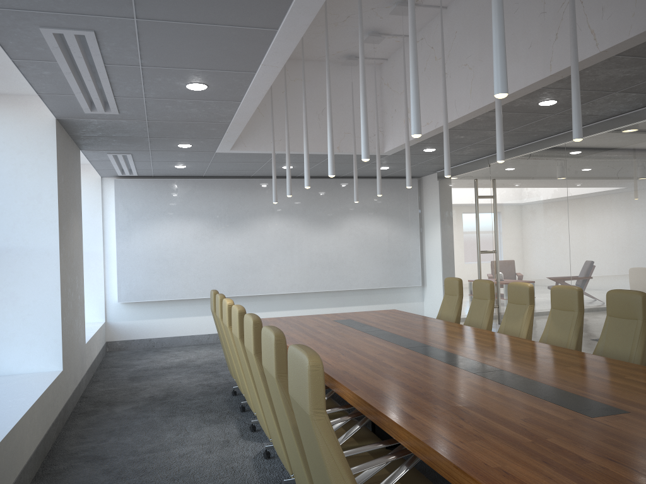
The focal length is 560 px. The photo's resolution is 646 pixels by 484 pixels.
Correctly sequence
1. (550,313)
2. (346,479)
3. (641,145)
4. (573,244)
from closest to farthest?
1. (346,479)
2. (550,313)
3. (641,145)
4. (573,244)

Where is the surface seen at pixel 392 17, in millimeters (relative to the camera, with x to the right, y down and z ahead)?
(937, -3041, 7587)

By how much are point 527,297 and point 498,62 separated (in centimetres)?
424

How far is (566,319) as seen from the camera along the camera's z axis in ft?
19.2

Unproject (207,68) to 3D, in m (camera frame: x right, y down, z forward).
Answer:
(-1.01, -1.52, 4.91)

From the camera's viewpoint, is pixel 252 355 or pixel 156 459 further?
pixel 156 459

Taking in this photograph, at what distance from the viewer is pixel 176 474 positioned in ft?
15.6

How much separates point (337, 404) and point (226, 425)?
1614 mm

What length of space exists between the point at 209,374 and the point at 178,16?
242 inches

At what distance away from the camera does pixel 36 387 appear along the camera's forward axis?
18.3 ft

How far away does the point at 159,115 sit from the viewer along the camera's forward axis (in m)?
6.50

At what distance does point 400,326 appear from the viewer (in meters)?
6.89

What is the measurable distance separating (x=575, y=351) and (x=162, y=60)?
435 centimetres

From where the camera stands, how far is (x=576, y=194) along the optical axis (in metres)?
8.17

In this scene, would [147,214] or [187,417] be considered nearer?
[187,417]

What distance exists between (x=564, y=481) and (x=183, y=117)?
18.5ft

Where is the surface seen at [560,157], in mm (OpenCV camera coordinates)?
(3599, -1276, 8477)

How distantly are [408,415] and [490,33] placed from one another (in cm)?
483

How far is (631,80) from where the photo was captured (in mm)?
5763

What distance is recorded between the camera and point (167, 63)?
4744 mm

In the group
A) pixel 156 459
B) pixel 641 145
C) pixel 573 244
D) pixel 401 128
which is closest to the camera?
pixel 156 459

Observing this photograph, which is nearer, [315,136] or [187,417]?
[187,417]

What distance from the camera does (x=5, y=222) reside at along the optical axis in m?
6.27
